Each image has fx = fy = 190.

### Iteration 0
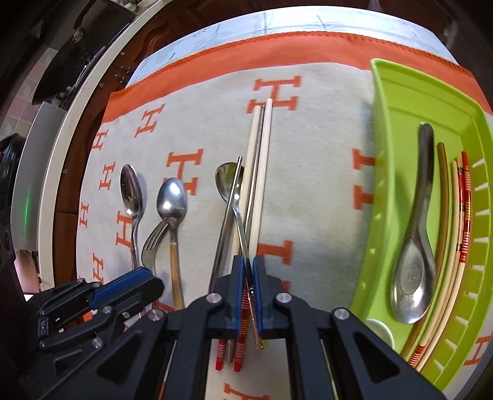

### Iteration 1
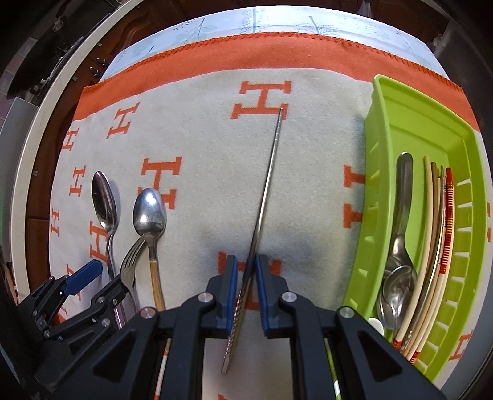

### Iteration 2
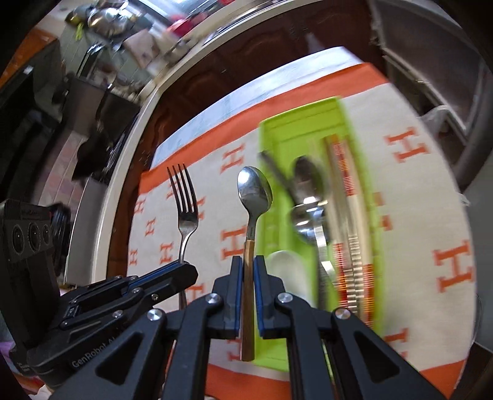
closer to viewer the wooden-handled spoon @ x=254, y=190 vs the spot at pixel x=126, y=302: The spot at pixel x=126, y=302.
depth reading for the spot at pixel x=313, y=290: 17.0 cm.
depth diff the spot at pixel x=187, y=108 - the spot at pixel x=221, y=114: 43.9 cm.
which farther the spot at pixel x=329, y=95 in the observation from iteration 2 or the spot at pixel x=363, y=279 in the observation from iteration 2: The spot at pixel x=329, y=95 in the observation from iteration 2.
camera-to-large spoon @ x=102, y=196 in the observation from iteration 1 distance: 14.0 cm.
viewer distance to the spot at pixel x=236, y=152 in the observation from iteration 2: 31.2 cm.
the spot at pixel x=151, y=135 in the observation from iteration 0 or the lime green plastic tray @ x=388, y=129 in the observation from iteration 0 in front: The lime green plastic tray @ x=388, y=129 in the observation from iteration 0.
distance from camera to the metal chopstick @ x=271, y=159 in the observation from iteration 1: 12.8 cm.
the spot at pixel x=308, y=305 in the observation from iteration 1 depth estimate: 7.0 cm.
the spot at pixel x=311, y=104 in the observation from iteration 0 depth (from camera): 12.9 cm.
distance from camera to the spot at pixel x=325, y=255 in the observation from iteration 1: 11.4 cm.
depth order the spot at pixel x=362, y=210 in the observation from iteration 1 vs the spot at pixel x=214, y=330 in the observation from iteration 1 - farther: The spot at pixel x=362, y=210 in the observation from iteration 1.
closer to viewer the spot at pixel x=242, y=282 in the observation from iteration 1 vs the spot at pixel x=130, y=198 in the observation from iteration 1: The spot at pixel x=242, y=282 in the observation from iteration 1.
